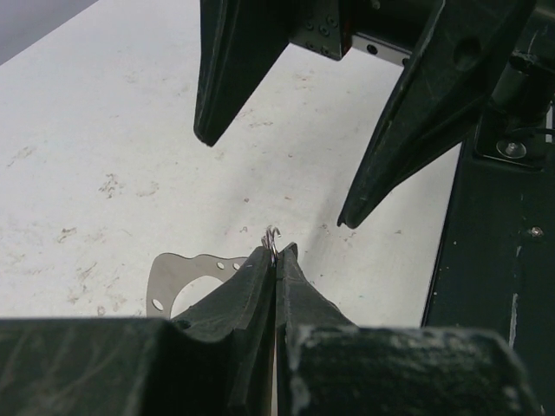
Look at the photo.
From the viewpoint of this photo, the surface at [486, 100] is 15.7 centimetres away.
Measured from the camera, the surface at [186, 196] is 40.7 centimetres away.
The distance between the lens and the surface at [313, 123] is 46.2 centimetres.
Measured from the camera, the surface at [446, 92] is 12.9 centimetres away.
